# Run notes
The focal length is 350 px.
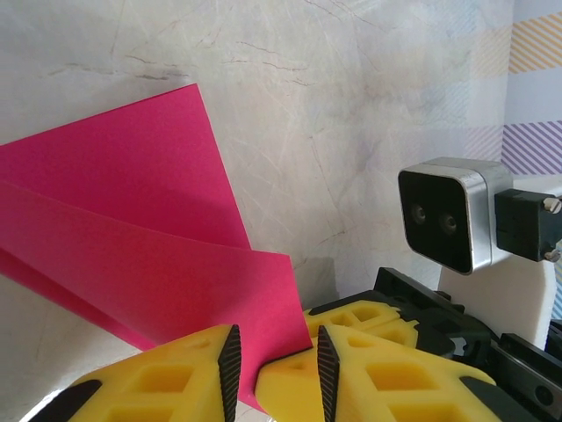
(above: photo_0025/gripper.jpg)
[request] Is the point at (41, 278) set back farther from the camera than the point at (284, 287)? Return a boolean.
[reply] false
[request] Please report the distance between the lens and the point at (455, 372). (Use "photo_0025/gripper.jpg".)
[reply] 6.4cm
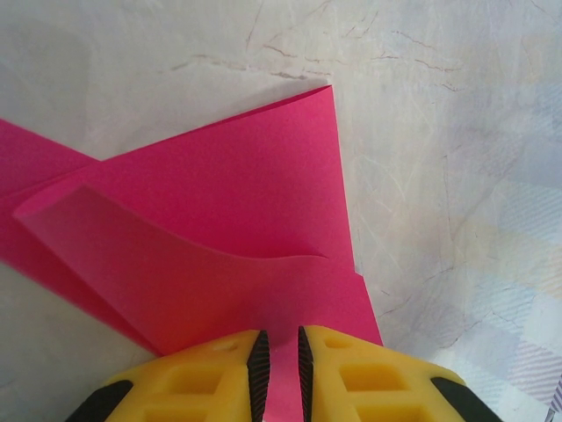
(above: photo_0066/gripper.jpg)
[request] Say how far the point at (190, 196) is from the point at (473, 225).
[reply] 14.5cm
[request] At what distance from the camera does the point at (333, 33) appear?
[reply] 8.2cm
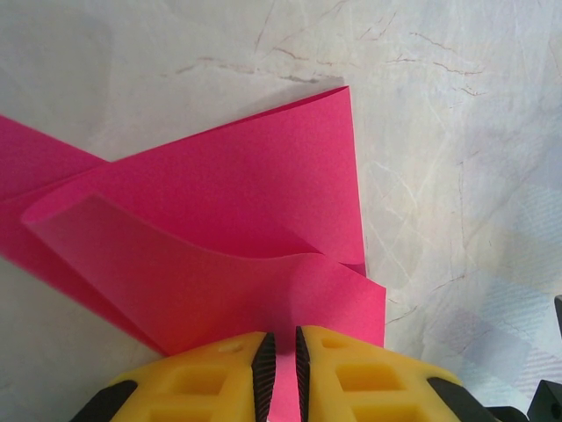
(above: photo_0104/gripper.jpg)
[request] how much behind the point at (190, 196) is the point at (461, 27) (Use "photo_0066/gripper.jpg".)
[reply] 4.7cm
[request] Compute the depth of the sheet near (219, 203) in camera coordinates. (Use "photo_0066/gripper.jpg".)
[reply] 7.3cm
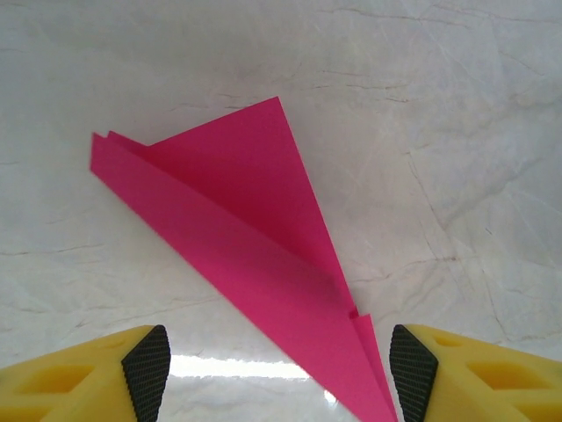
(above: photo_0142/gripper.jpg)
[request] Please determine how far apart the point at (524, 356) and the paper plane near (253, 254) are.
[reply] 10.0cm
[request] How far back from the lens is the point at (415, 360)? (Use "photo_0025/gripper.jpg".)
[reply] 6.9cm
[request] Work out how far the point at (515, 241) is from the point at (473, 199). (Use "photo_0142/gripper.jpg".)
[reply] 3.5cm
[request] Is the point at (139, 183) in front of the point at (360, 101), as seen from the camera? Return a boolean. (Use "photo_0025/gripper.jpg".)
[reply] true
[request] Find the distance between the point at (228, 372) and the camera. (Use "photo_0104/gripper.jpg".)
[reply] 6.6cm
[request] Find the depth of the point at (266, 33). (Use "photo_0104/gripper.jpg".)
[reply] 6.7cm
